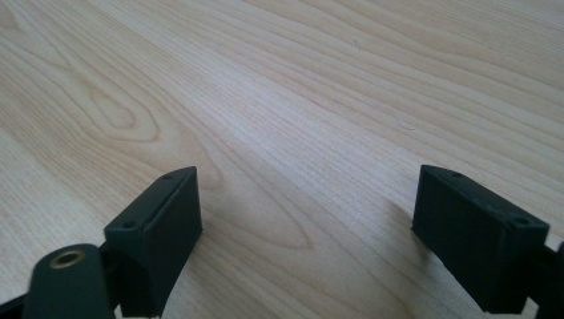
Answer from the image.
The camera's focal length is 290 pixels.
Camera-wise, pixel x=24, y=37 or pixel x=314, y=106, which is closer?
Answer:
pixel x=314, y=106
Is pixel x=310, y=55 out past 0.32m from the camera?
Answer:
no
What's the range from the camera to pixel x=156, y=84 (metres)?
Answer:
0.137m
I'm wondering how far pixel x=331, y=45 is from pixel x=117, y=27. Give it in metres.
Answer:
0.118m
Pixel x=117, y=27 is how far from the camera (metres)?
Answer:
0.159m
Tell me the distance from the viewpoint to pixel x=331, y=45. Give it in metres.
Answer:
0.150m
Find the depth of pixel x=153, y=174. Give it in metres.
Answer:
0.113m
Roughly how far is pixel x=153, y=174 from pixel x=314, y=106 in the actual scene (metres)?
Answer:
0.073m
